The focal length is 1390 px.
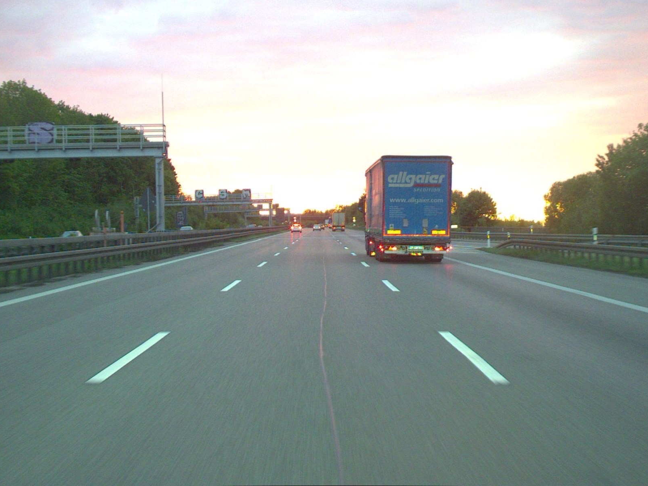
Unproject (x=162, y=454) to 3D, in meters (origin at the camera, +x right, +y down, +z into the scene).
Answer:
(-1.07, 1.39, 9.18)

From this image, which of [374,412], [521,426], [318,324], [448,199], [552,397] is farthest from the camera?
[448,199]

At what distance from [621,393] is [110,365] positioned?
17.9ft

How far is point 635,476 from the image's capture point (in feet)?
27.6

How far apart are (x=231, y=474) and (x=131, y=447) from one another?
134 cm

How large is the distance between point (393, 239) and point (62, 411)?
4193cm

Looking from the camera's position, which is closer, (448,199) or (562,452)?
(562,452)

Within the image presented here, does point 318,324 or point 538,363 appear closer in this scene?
point 538,363

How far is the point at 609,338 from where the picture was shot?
59.9 feet

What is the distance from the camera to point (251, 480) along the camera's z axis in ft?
26.9

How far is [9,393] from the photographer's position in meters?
12.4

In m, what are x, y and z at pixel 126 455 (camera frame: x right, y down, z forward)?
(-1.29, 1.38, 9.08)

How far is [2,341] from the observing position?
1788 cm

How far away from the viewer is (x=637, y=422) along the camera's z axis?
10653 mm

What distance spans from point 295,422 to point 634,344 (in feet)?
25.4

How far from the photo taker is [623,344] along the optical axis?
1739 centimetres

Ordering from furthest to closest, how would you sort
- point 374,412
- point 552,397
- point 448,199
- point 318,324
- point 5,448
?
1. point 448,199
2. point 318,324
3. point 552,397
4. point 374,412
5. point 5,448

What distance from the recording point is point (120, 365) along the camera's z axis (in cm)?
1480

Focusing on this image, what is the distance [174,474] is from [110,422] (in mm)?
2374

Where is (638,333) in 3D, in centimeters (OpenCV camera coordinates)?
(430, 123, 1894)

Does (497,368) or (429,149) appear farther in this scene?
(429,149)

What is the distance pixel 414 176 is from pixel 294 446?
41535mm

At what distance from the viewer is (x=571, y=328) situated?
20.0 m
